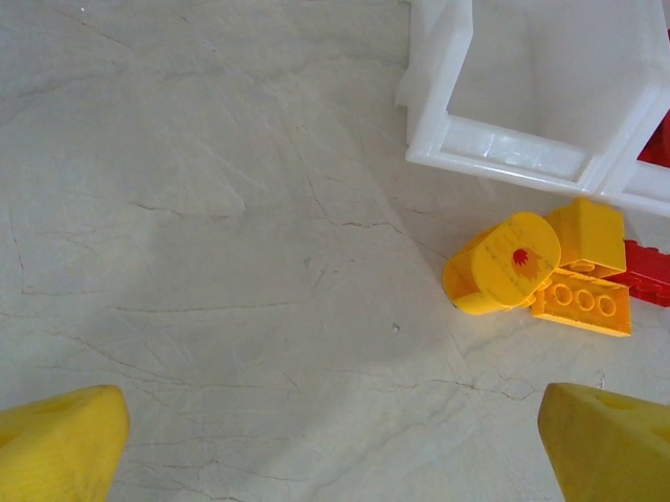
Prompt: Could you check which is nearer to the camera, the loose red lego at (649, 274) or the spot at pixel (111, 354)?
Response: the spot at pixel (111, 354)

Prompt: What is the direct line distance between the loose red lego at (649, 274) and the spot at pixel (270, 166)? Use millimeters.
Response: 231 millimeters

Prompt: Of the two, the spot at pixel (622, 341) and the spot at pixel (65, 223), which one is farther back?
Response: the spot at pixel (622, 341)

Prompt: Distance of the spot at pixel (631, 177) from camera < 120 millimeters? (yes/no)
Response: no

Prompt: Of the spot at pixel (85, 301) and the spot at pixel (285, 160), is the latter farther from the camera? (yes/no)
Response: yes

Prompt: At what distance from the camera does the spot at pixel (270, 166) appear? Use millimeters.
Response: 233 millimeters

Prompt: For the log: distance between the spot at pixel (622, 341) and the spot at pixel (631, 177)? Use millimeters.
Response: 103 millimeters

